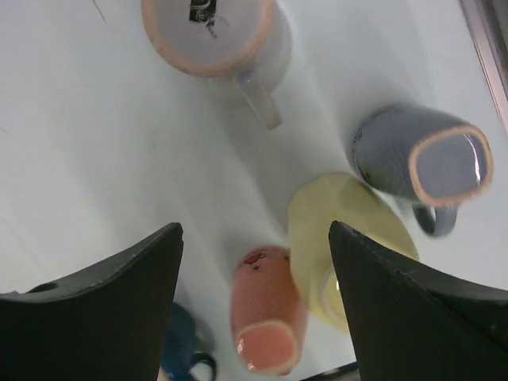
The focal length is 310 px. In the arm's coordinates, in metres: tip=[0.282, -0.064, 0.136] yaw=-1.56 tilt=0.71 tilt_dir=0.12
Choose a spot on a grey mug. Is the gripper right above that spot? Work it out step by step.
Grey mug: at (418, 154)
Where the gripper would land: (270, 187)
Offset right in the picture ≈ 0.083 m
Offset up in the picture ≈ 0.033 m
Picture right, in the arm's axes = (cos(yaw), sin(yaw)) = (cos(-1.56), sin(-1.56)) = (0.011, -1.000)
Picture up, in the arm's axes = (-sin(yaw), cos(yaw)) = (1.000, 0.011)
Move = offset right * picture right + offset up * picture up = 0.083 * (0.011, -1.000) + 0.033 * (1.000, 0.011) = (0.034, -0.083) m
Goal = tip + move = (0.282, -0.064) + (0.034, -0.083) = (0.316, -0.147) m
Length of the move = sqrt(0.034^2 + (-0.083)^2) = 0.090 m
Lined up (within 0.02 m)? 0.090 >= 0.02, so no
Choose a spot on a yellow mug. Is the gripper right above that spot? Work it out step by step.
Yellow mug: at (336, 196)
Where the gripper would land: (270, 187)
Offset right in the picture ≈ 0.047 m
Offset up in the picture ≈ 0.001 m
Picture right, in the arm's axes = (cos(yaw), sin(yaw)) = (cos(-1.56), sin(-1.56)) = (0.011, -1.000)
Picture up, in the arm's axes = (-sin(yaw), cos(yaw)) = (1.000, 0.011)
Move = offset right * picture right + offset up * picture up = 0.047 * (0.011, -1.000) + 0.001 * (1.000, 0.011) = (0.002, -0.047) m
Goal = tip + move = (0.282, -0.064) + (0.002, -0.047) = (0.284, -0.111) m
Length of the move = sqrt(0.002^2 + (-0.047)^2) = 0.047 m
Lined up (within 0.02 m)? 0.047 >= 0.02, so no
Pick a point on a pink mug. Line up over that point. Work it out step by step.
Pink mug: at (268, 311)
Where the gripper would land: (270, 187)
Offset right in the picture ≈ 0.002 m
Offset up in the picture ≈ -0.072 m
Picture right, in the arm's axes = (cos(yaw), sin(yaw)) = (cos(-1.56), sin(-1.56)) = (0.011, -1.000)
Picture up, in the arm's axes = (-sin(yaw), cos(yaw)) = (1.000, 0.011)
Move = offset right * picture right + offset up * picture up = 0.002 * (0.011, -1.000) + (-0.072) * (1.000, 0.011) = (-0.072, -0.003) m
Goal = tip + move = (0.282, -0.064) + (-0.072, -0.003) = (0.210, -0.067) m
Length of the move = sqrt((-0.072)^2 + (-0.003)^2) = 0.072 m
Lined up to begin with (within 0.02 m)? 0.072 >= 0.02, so no
